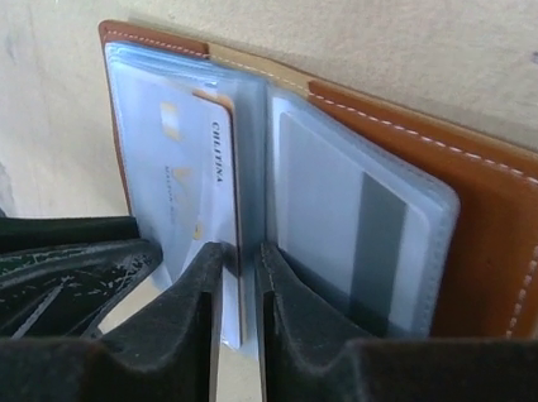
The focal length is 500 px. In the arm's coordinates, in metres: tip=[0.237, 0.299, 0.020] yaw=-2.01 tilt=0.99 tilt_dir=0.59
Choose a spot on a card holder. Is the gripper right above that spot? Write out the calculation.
Card holder: pixel (520, 197)
Going straight down, the gripper lands at: (262, 241)
Offset right in the image ≈ 0.071 m
Offset up in the image ≈ 0.042 m
Image right, in the arm's axes = (cos(yaw), sin(yaw)) = (cos(-2.01), sin(-2.01)) = (-0.425, -0.905)
Image up, in the arm's axes = (-sin(yaw), cos(yaw)) = (0.905, -0.425)
Move = offset right × image right + offset up × image up = 0.071 × (-0.425, -0.905) + 0.042 × (0.905, -0.425) = (0.008, -0.082) m
Target = tip + move = (0.237, 0.299) + (0.008, -0.082) = (0.245, 0.217) m
Length of the move = √(0.008² + (-0.082)²) = 0.082 m
Lined up (within 0.02 m)? 0.082 ≥ 0.02, so no
